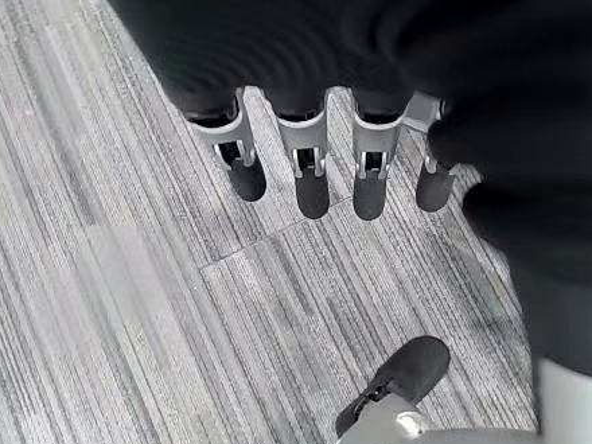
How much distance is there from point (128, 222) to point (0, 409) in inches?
12.37

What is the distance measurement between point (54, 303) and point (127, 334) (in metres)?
0.120

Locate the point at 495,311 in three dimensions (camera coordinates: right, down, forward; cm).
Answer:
(26.9, 12.0, 53.0)

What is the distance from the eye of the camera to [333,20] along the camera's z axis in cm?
7.3

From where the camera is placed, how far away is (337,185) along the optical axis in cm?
62.4

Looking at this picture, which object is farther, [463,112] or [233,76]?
[233,76]

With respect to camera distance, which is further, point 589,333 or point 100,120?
point 100,120

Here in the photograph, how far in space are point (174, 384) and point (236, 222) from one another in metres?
0.243

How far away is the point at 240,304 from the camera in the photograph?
0.603m

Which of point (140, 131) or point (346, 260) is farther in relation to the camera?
point (140, 131)

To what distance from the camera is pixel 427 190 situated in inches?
5.95

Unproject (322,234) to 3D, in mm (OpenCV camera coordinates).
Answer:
(39, 19, 609)

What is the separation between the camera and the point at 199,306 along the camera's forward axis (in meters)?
0.612

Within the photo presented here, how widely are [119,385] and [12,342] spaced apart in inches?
6.76

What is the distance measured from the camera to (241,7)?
74 millimetres

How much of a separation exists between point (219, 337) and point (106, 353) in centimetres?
16.2

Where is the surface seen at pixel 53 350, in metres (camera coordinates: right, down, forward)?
(-0.343, 0.186, 0.629)

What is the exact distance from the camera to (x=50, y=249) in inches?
26.44

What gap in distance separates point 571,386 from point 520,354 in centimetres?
52.3

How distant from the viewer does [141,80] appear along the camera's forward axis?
72.3 centimetres

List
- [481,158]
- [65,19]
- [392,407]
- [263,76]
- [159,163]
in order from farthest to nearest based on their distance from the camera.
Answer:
[65,19], [159,163], [392,407], [263,76], [481,158]

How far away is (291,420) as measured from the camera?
549 mm

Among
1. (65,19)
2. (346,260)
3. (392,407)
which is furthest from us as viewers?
(65,19)
